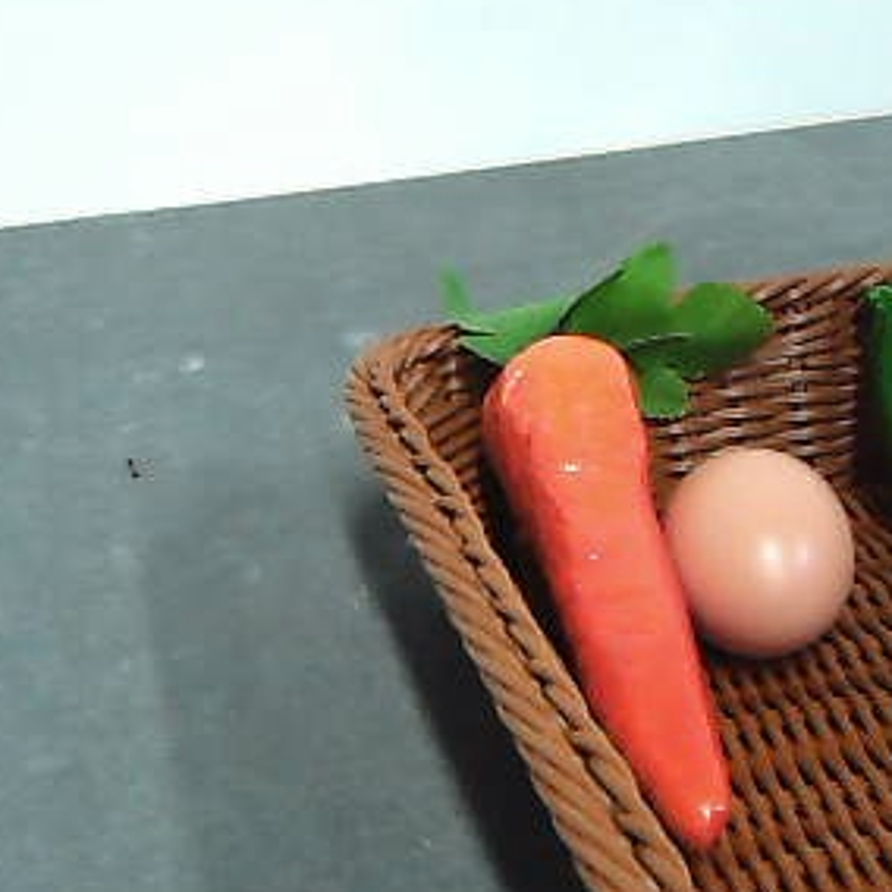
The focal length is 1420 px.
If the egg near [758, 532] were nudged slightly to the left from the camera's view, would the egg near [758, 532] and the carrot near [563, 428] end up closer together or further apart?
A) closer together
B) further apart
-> A) closer together
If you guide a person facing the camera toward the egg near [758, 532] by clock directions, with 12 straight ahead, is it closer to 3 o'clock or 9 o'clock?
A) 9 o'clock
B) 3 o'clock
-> A) 9 o'clock
